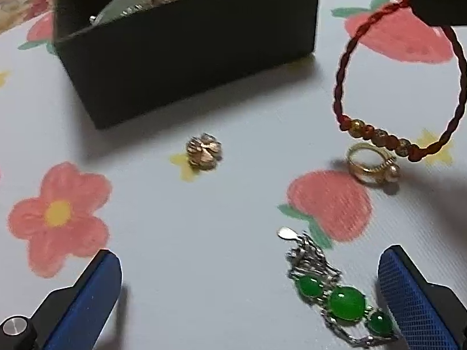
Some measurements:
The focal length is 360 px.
Given the black box at pixel x=188, y=18 and the small gold flower charm at pixel x=204, y=152, the object that is smaller in reality is the small gold flower charm.
The way the black box at pixel x=188, y=18 must go, vertically in the frame, to land at the small gold flower charm at pixel x=204, y=152 is down.
